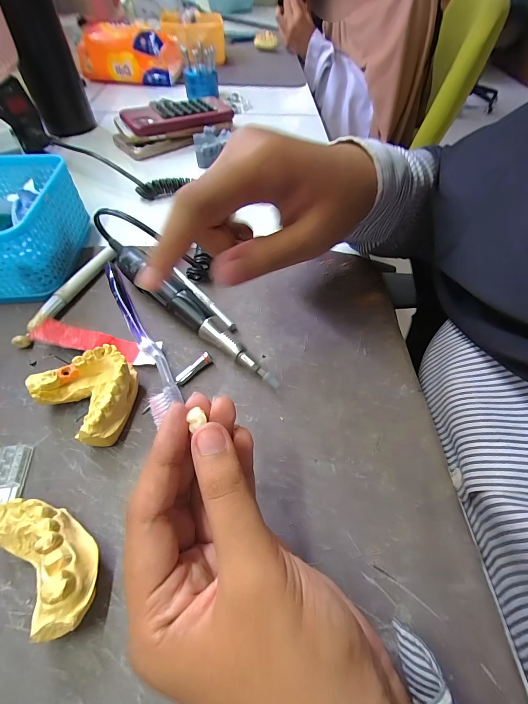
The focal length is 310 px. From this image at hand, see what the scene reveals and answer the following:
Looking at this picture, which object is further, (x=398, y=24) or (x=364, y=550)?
(x=398, y=24)

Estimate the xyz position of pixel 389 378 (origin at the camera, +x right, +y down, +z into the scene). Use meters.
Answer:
(0.093, 0.019, 0.232)

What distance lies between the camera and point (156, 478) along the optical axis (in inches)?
4.66

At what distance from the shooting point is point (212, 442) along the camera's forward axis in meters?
0.124

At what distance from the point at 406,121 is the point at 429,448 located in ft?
3.094

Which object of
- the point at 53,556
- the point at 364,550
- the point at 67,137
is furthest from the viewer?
the point at 67,137

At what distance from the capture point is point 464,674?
14.0 centimetres

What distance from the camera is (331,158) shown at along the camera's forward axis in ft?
0.577

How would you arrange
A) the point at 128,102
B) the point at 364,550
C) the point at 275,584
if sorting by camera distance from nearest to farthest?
the point at 275,584
the point at 364,550
the point at 128,102

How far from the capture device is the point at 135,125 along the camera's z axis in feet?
1.341

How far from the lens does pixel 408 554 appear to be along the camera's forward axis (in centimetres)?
16.7

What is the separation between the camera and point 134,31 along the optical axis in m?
0.541

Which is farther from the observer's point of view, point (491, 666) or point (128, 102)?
point (128, 102)

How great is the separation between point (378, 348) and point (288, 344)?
0.234ft

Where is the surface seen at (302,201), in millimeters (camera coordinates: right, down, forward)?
(18, -72, 149)

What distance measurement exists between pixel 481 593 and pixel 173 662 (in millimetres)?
154

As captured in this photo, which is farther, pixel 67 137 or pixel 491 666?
pixel 67 137

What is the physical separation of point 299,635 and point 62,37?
63.8cm

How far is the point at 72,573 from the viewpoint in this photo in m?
0.142

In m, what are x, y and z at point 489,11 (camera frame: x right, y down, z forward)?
(0.451, -0.683, 0.625)

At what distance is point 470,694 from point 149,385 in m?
0.231

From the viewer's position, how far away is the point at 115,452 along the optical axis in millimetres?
194

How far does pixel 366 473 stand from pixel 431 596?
6.3cm
